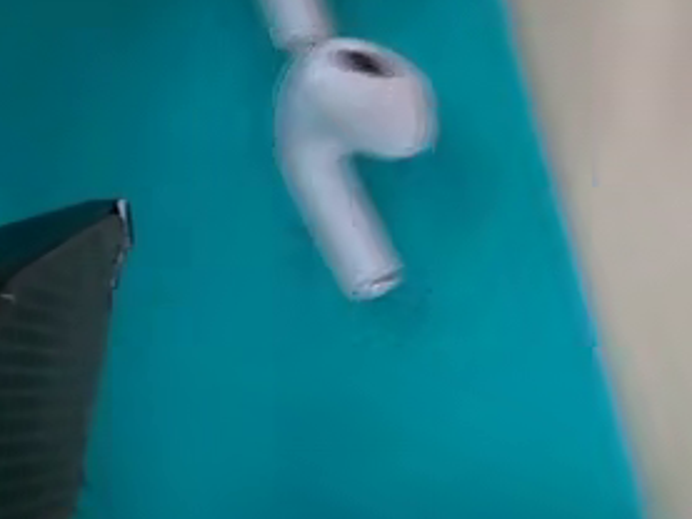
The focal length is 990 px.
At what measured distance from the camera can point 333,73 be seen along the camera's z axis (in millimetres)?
137

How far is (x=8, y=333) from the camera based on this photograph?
7.4 cm

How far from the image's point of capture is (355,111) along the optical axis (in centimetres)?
13.8

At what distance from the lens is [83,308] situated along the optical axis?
9.0 centimetres

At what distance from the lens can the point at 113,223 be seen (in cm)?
10.2
